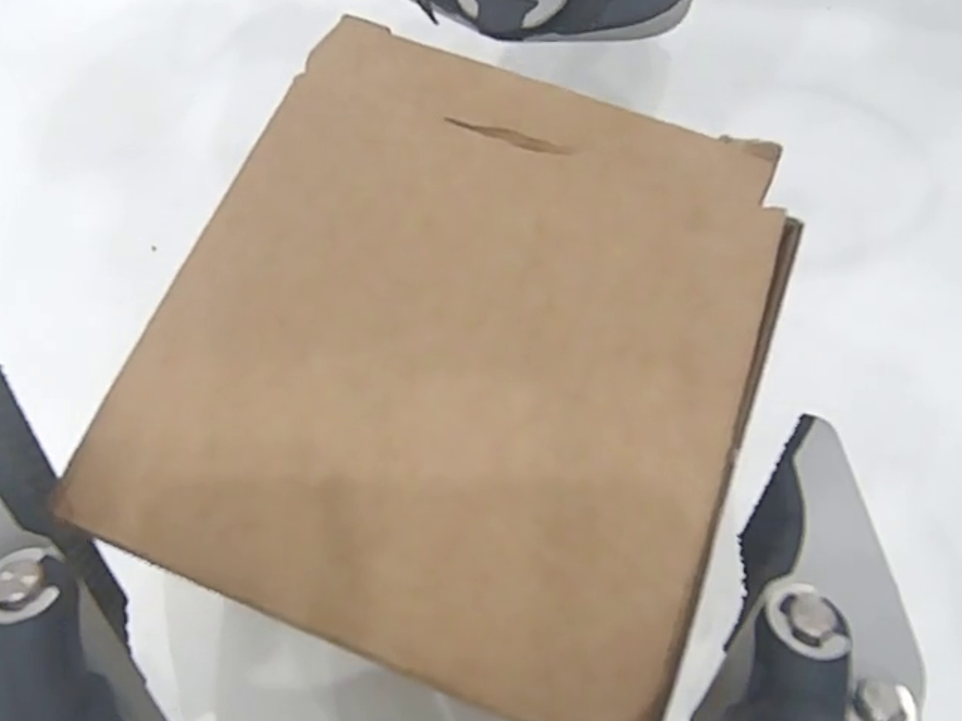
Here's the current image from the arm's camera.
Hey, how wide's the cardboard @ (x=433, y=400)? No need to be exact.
8 centimeters

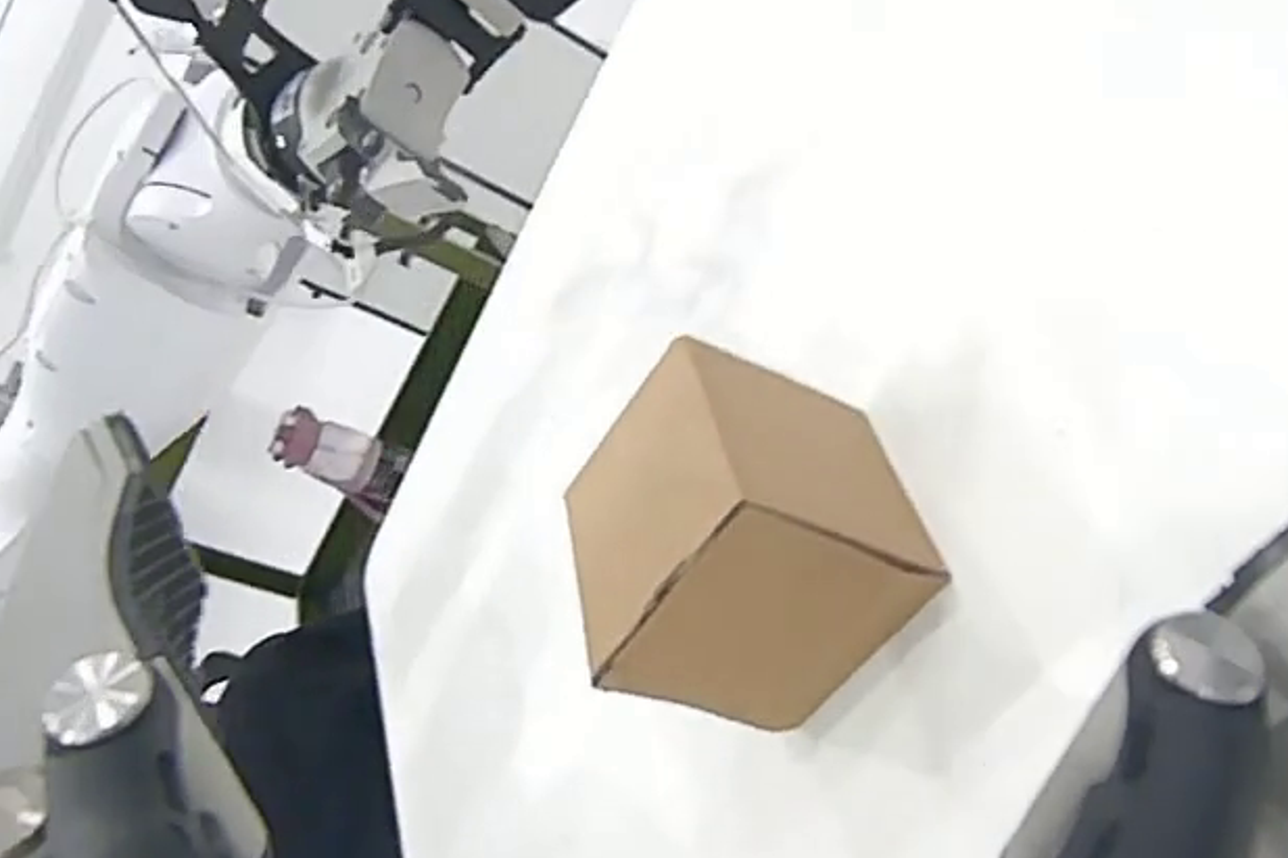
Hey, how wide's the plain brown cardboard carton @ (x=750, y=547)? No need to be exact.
11 centimeters

